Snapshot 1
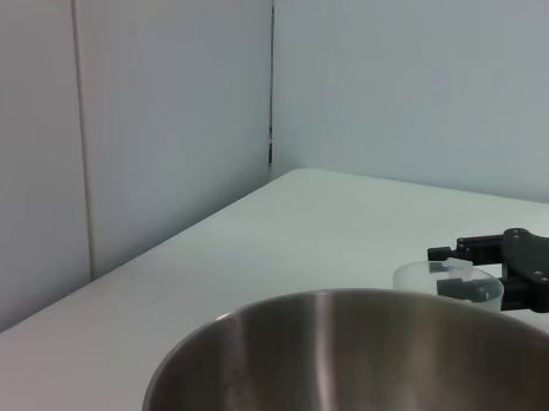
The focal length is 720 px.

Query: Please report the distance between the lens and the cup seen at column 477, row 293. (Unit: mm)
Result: 476mm
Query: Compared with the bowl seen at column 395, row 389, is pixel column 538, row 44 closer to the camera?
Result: no
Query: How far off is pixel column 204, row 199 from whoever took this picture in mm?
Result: 826mm
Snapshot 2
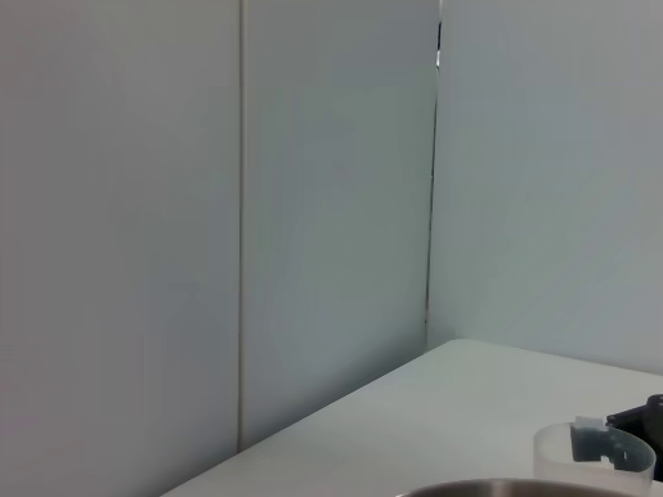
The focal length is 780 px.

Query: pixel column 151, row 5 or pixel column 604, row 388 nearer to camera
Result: pixel column 151, row 5
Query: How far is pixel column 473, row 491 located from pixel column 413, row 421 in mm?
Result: 306mm
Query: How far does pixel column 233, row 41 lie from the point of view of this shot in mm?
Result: 603mm
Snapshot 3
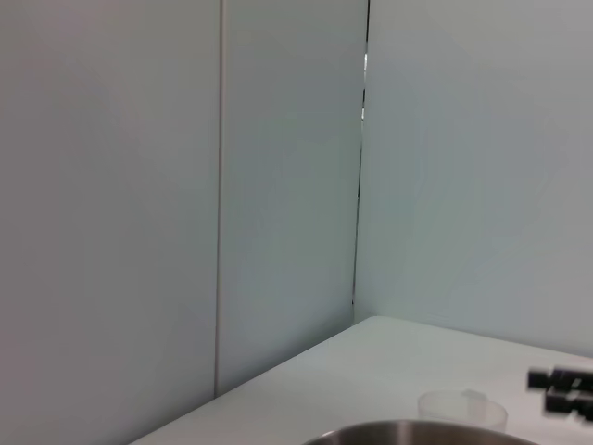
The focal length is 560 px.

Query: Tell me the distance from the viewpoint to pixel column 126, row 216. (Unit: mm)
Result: 514mm
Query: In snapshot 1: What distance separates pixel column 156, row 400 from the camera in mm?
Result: 318mm
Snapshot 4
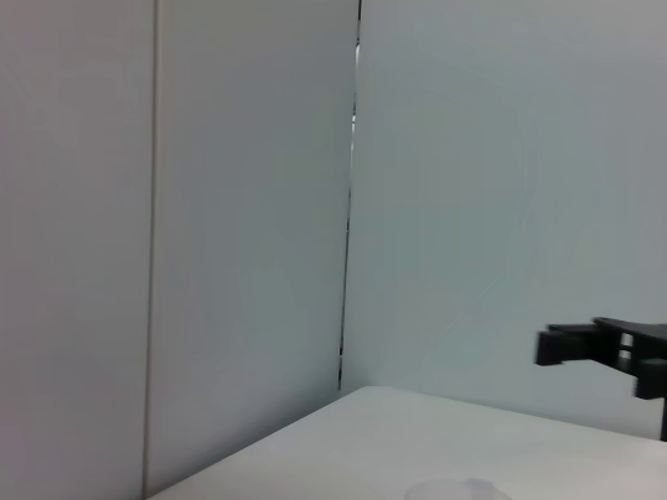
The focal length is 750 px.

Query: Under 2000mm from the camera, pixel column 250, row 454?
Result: yes
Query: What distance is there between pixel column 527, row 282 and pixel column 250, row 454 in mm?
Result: 381mm
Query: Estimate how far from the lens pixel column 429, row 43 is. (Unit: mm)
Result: 916mm
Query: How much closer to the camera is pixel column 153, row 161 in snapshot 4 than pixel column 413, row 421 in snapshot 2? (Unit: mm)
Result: 103mm
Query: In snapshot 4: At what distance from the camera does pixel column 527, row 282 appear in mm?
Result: 891mm
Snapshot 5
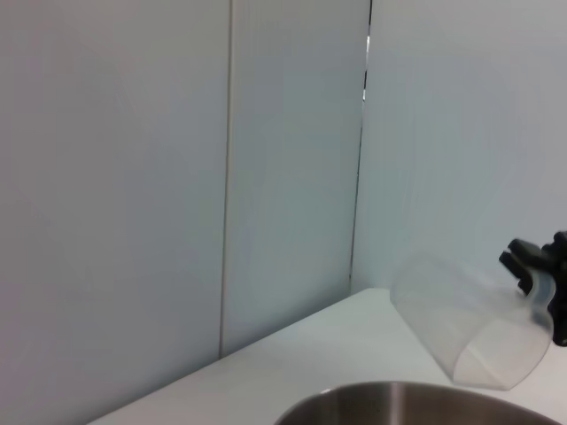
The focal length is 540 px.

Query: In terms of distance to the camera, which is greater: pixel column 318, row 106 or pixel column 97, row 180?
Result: pixel column 318, row 106
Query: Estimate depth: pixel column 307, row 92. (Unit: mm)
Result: 774mm
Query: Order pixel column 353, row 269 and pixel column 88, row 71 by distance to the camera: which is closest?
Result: pixel column 88, row 71
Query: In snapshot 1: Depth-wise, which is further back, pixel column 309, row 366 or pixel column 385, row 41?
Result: pixel column 385, row 41
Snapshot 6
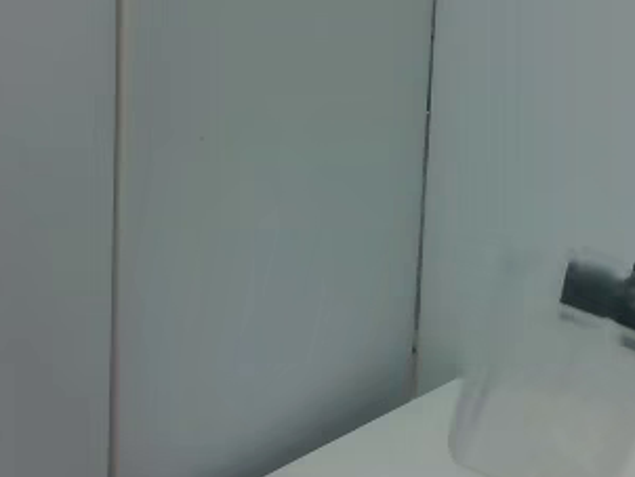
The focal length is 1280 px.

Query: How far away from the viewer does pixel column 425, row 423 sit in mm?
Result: 880mm
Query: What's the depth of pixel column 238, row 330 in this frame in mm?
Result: 762mm
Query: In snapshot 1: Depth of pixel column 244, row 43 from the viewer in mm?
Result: 863mm
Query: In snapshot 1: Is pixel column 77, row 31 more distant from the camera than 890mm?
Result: no
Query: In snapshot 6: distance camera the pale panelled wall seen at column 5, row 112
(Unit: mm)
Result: 561mm
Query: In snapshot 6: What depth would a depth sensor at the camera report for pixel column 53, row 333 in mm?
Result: 609mm
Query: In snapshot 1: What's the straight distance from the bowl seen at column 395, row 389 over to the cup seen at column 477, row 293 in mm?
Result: 101mm
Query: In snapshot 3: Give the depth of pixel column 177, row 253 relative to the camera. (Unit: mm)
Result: 576mm
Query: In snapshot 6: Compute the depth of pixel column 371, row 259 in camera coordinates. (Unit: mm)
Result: 919mm
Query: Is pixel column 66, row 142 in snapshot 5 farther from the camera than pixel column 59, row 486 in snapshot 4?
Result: no
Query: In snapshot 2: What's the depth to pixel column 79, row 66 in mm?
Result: 481mm
